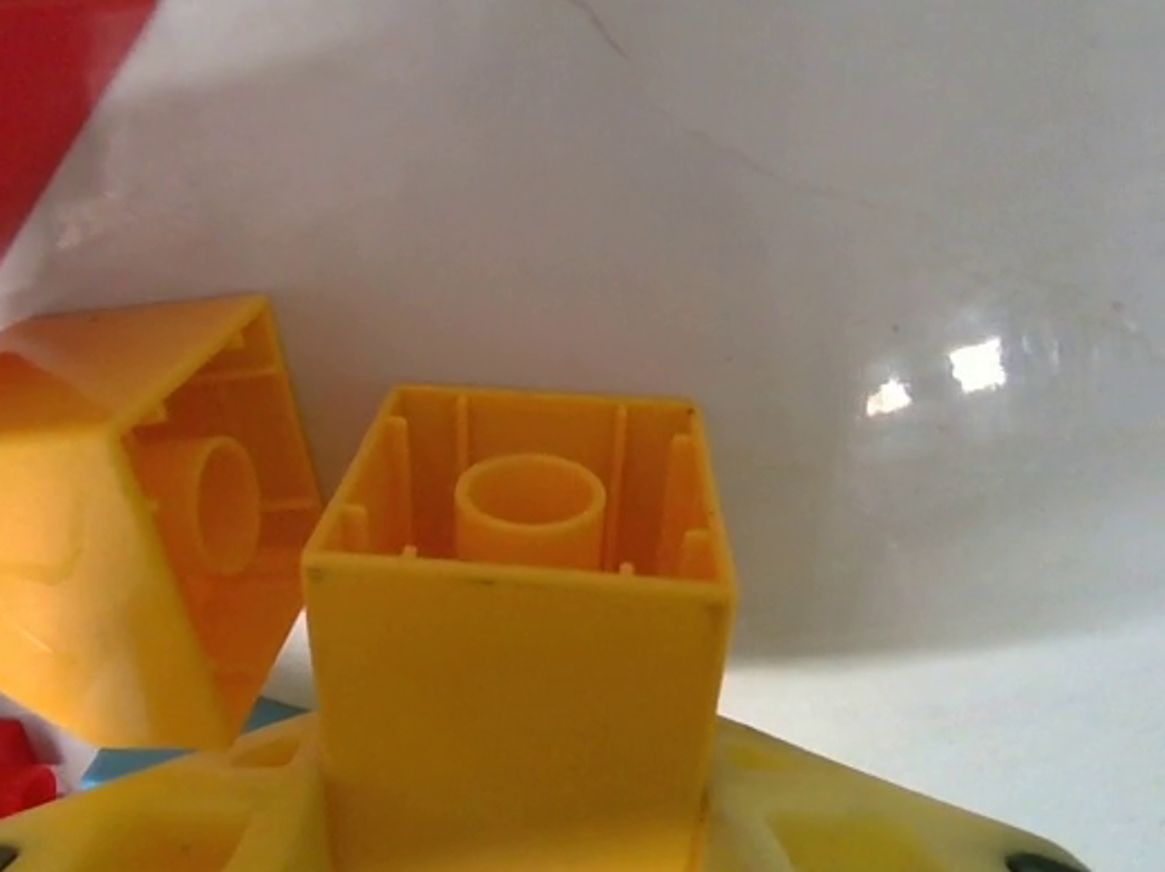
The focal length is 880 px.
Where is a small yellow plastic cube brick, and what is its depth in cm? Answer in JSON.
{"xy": [519, 589], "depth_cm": 6.8}
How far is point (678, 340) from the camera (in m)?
0.085
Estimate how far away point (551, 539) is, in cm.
7.5
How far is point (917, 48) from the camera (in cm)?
7.1
